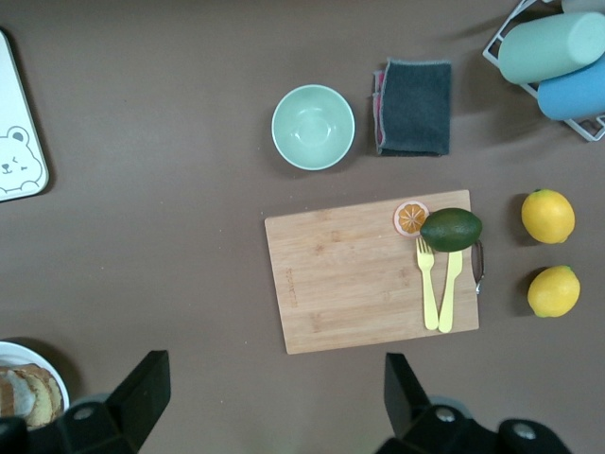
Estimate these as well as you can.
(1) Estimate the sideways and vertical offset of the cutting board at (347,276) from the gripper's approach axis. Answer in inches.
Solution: 3.3 in to the right / 2.8 in down.
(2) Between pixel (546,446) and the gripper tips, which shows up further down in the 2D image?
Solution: Pixel (546,446).
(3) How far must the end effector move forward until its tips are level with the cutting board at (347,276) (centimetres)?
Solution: 43.5 cm.
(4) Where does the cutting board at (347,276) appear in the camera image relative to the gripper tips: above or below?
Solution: Above.
